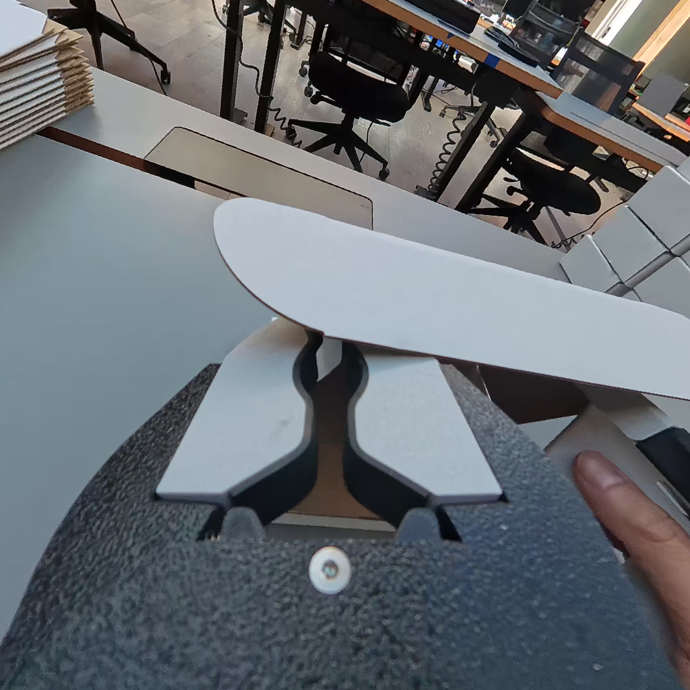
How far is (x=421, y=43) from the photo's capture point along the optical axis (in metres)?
1.332

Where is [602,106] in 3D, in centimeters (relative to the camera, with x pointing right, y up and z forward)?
(144.2, 134.0, 194.8)

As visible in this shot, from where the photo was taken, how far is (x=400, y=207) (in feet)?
1.559

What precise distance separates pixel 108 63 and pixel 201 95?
18.98 inches

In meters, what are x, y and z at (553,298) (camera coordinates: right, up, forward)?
(0.077, 0.017, 0.129)

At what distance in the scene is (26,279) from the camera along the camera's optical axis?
22.0 cm

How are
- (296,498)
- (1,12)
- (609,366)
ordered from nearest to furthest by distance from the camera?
(296,498) < (609,366) < (1,12)

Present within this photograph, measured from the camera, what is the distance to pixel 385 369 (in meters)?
0.093

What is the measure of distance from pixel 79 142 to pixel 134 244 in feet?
0.512

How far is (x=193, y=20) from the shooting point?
104.03 inches

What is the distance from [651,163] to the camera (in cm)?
142.5

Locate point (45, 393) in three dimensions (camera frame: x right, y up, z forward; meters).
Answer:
(-0.170, -0.027, 0.188)

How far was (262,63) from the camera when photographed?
104.32 inches

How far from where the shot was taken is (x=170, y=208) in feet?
1.014

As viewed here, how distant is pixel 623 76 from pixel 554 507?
275.2 cm

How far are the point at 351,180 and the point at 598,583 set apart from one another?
0.493 meters

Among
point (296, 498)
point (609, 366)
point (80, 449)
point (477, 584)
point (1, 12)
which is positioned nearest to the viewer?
point (477, 584)

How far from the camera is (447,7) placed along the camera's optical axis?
1255 millimetres

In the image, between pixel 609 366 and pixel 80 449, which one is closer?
pixel 609 366

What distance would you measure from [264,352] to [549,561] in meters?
0.077

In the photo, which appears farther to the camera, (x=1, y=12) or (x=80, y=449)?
(x=1, y=12)

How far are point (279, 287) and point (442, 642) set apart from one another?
7.6cm

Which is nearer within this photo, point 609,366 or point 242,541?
point 242,541
